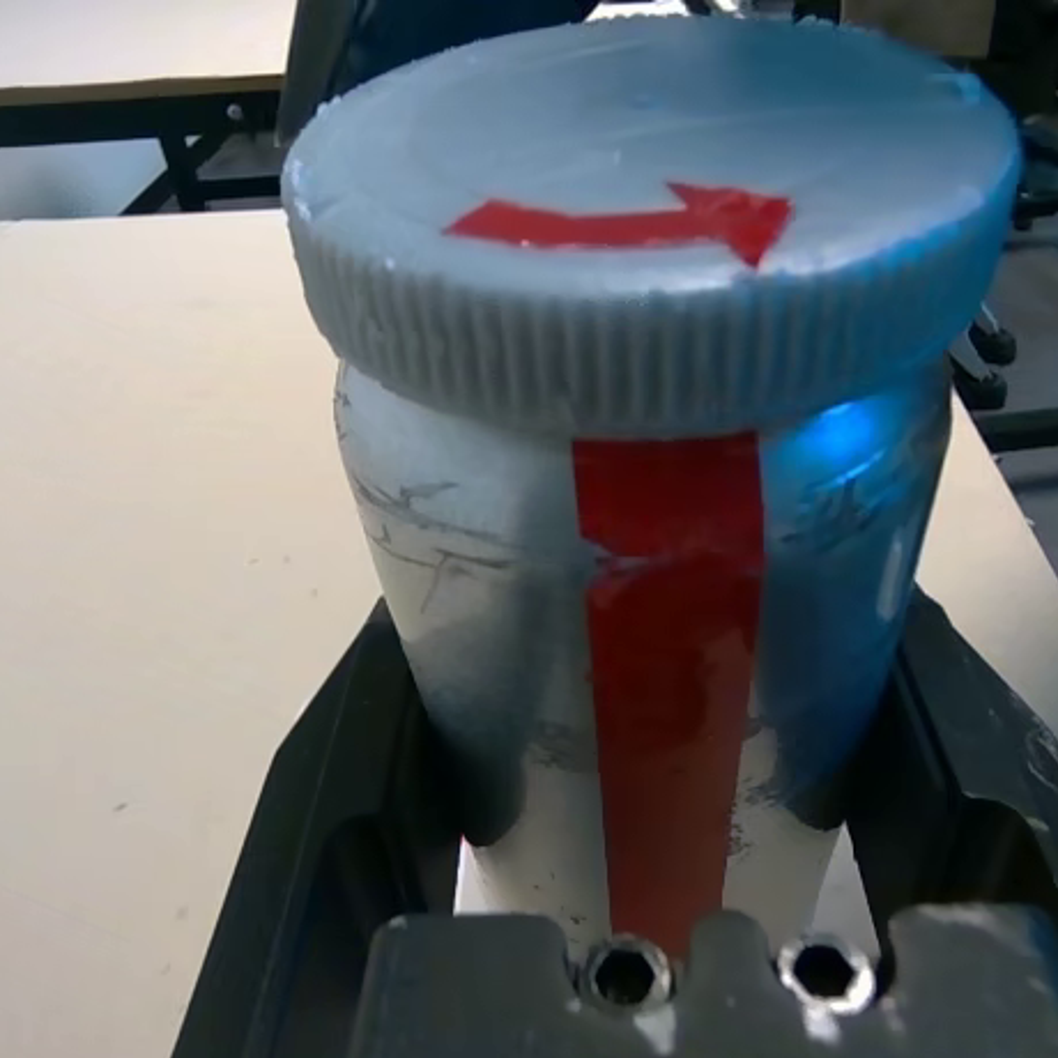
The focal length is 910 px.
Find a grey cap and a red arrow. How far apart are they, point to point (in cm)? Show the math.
Grey cap: pixel (624, 228), depth ≈ 6.6 cm
Red arrow: pixel (746, 219), depth ≈ 6.5 cm
Difference in the image plane ≈ 0.9 cm
Depth difference = 6.6 − 6.5 = 0.1 cm
Distance = √(difference in the image plane² + depth difference²) = √(0.9² + 0.1²) = 0.9 cm
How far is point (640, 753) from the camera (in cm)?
8.9
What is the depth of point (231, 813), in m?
0.256
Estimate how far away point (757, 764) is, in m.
0.094
